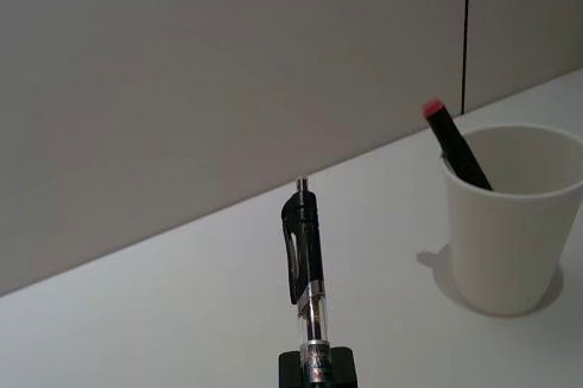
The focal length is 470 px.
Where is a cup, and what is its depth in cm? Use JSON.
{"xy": [511, 230], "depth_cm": 26.8}
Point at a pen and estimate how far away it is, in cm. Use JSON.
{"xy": [455, 147], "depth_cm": 28.5}
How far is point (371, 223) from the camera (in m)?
0.431
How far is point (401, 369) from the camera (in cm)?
30.3
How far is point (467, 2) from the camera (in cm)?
50.7
